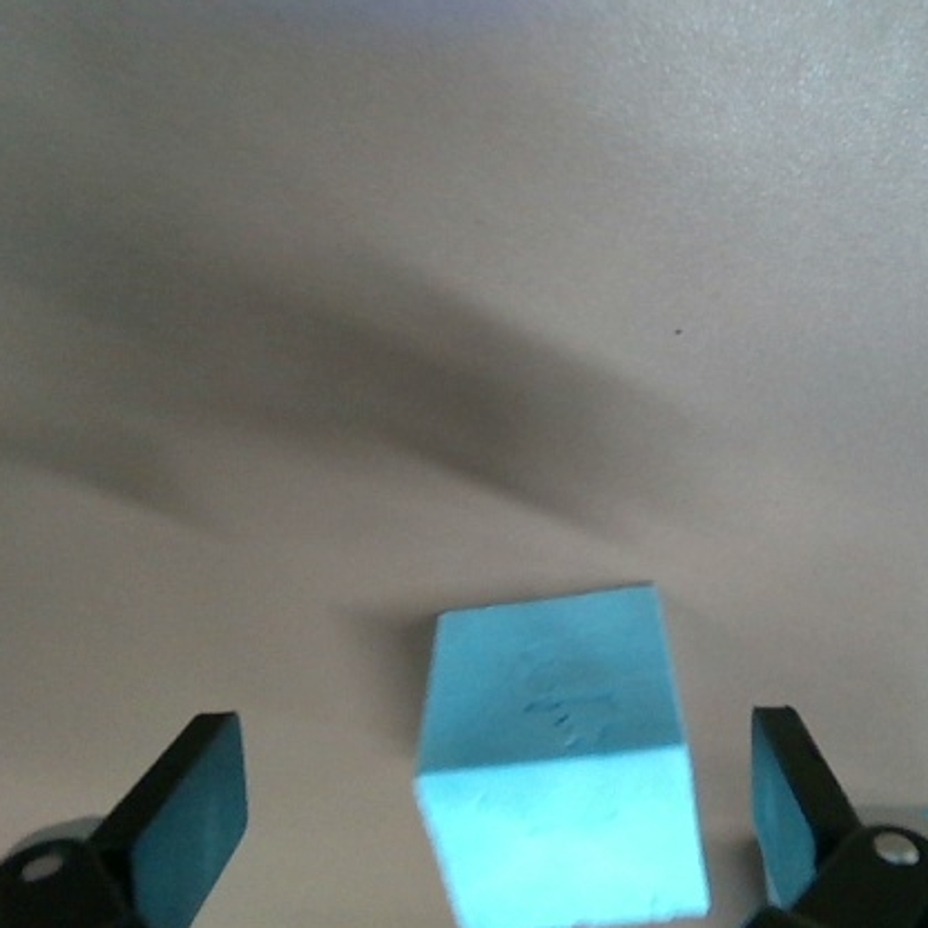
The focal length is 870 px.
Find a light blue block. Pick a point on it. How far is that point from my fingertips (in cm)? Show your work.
Where the fingertips would meet: pixel (499, 719), depth ≈ 16.4 cm
Light blue block: pixel (563, 781), depth ≈ 19.0 cm
Forward = object depth - fingertip depth = 19.0 - 16.4 = 2.6 cm
Right of the fingertips ≈ 1.2 cm
Down from the fingertips ≈ 2.4 cm
Straight-line distance = √(forward² + right² + down²) = √(2.6² + 1.2² + 2.4²) = 3.7 cm
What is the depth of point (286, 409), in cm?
21.2
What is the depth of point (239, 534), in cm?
22.6
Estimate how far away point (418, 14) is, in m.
0.175
